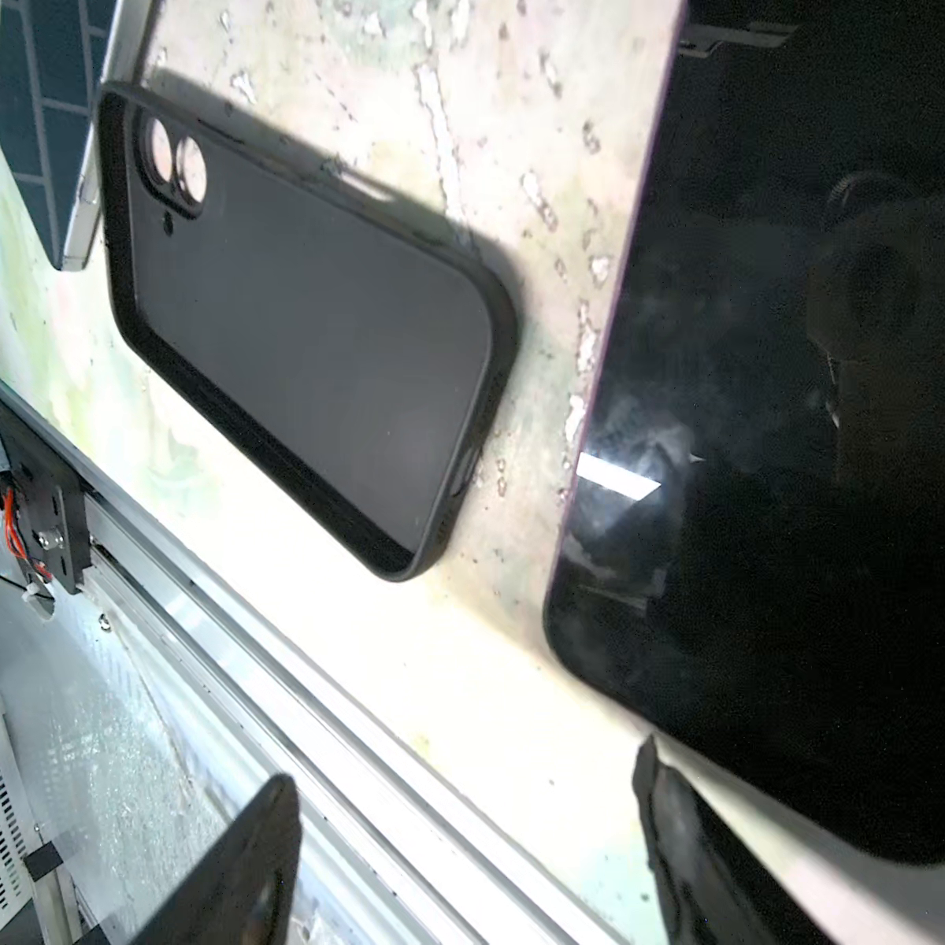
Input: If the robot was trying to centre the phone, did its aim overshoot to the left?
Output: Yes.
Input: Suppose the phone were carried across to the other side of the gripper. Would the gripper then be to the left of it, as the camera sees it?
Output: No.
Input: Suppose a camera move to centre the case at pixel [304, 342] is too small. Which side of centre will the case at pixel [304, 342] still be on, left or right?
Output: Left.
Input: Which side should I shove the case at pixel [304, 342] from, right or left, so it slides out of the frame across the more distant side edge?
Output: Left.
